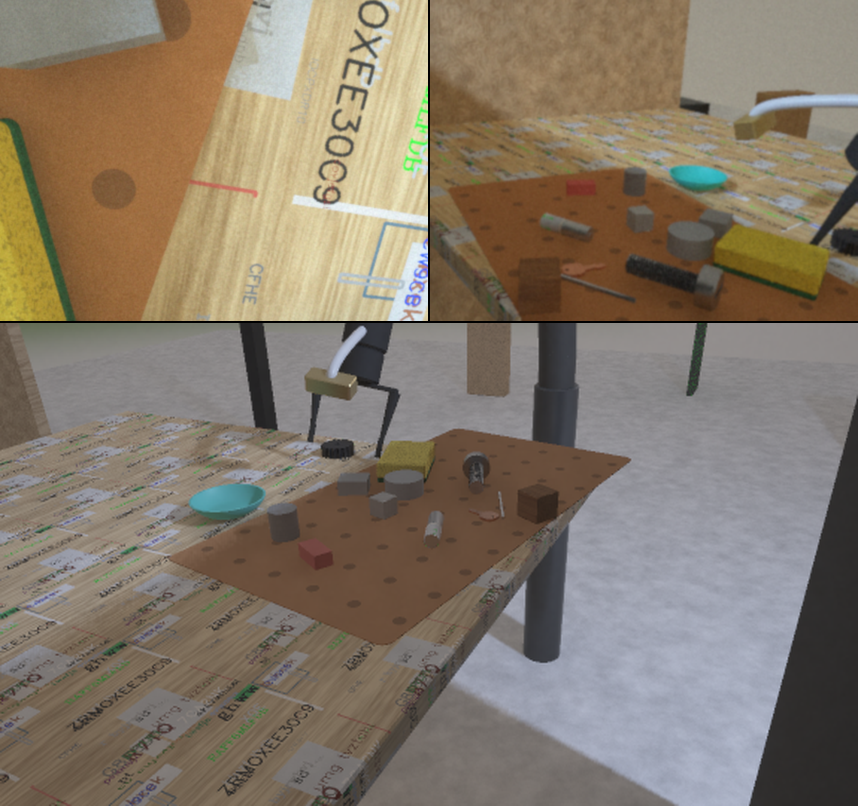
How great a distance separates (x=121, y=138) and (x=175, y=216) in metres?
0.031

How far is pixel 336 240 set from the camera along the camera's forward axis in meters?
0.138

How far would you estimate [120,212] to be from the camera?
0.428 feet

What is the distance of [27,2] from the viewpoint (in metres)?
0.099

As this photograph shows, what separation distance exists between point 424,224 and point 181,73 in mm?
106

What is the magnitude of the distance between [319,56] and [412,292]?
101 millimetres

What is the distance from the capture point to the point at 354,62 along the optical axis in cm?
12.6

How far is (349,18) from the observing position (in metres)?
0.123

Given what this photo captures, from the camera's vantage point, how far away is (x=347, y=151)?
13.2 cm

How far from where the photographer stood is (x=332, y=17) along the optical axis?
0.404 feet

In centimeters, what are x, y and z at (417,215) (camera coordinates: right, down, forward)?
(7.9, 2.1, 13.8)

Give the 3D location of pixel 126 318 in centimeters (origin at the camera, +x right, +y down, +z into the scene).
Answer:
(-3.1, 5.7, 13.8)

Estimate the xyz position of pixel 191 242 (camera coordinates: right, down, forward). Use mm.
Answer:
(-8, 29, 135)

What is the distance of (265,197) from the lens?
0.134 meters

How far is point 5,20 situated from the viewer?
10.0cm

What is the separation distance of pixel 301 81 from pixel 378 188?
49mm
